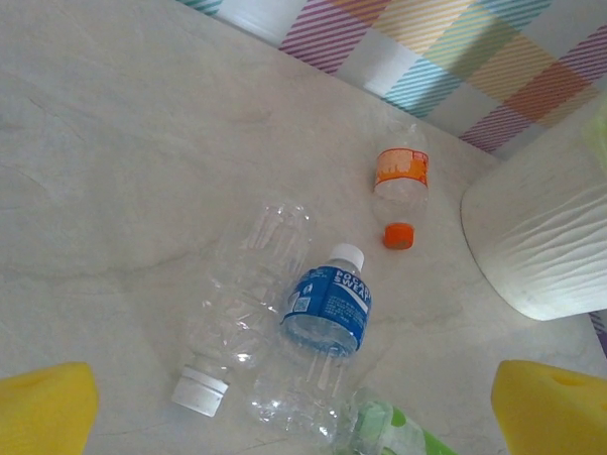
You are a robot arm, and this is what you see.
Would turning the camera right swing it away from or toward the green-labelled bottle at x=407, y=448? toward
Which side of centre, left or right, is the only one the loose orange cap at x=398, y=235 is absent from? left
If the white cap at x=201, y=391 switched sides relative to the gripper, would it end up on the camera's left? no
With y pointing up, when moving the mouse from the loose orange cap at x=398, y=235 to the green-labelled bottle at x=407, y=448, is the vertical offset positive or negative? negative
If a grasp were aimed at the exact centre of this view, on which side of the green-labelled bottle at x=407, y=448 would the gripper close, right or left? left
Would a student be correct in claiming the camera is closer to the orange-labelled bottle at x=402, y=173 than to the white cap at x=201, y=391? no
